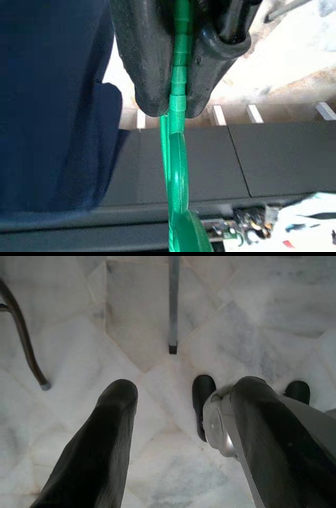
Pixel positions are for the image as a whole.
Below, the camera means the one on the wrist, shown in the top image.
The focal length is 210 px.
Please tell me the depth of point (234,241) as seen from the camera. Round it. Estimated at 85 centimeters.
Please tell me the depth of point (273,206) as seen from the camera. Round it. Estimated at 70 centimeters.
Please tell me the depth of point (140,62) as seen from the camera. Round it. Estimated at 6 centimeters.
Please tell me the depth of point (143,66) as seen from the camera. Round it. Estimated at 6 centimeters.
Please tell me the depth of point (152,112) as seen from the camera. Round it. Estimated at 8 centimeters.
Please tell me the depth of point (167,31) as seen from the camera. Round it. Estimated at 6 centimeters.
